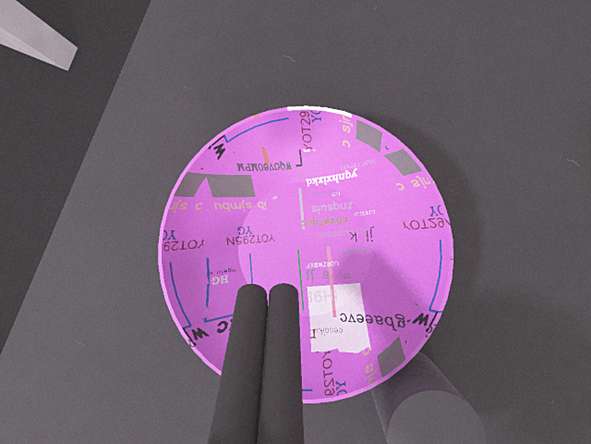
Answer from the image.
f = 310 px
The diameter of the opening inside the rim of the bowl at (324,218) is 5 in.
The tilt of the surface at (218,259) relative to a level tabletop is 42°.
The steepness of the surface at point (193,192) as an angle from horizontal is 53°.
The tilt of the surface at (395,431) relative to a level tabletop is 0°.
